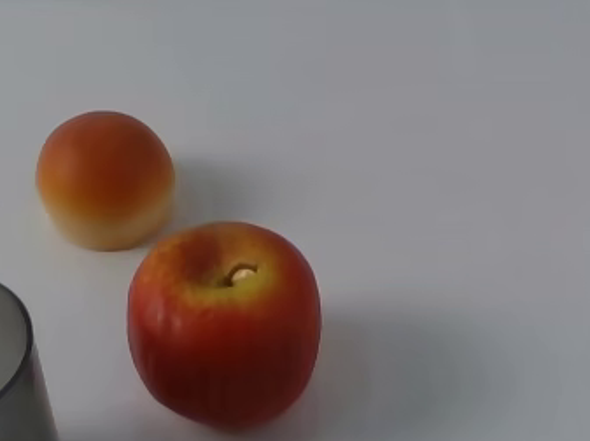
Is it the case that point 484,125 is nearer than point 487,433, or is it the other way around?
point 487,433

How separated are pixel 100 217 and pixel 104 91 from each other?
5.14 inches

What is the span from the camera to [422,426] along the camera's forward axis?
1.439 ft

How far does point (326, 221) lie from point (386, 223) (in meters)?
0.029

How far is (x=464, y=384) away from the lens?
17.89 inches

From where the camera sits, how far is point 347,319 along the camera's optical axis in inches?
18.91

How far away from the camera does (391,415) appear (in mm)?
442

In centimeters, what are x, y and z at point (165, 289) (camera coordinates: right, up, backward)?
(-5.0, -2.6, -40.2)

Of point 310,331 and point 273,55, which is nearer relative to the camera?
point 310,331

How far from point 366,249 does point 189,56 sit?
0.185m

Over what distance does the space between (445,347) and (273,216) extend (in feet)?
0.373

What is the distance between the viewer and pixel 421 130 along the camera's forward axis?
0.577 metres

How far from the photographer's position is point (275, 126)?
580 mm

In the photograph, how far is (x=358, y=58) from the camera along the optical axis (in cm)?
62.4

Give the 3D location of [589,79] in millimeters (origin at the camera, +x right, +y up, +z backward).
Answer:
(160, 76, -607)

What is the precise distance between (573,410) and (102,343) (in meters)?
0.204

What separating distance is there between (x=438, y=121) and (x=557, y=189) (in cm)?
7.6

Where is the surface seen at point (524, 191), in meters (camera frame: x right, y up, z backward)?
(0.114, 0.014, -0.542)

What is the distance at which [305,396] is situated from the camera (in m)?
0.448

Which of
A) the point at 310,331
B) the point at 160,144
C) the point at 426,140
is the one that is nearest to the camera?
the point at 310,331

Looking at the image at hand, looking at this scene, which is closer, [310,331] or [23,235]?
[310,331]

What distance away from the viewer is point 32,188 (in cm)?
54.4

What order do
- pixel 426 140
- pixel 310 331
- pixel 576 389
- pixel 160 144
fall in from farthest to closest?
pixel 426 140
pixel 160 144
pixel 576 389
pixel 310 331
